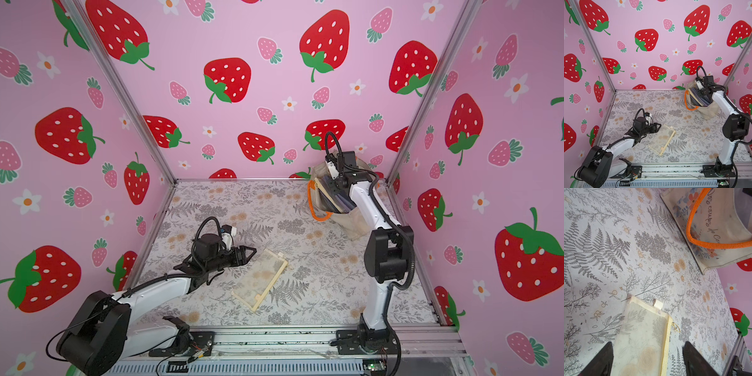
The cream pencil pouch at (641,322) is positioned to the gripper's left.
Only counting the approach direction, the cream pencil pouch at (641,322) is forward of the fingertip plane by 0.08 m.
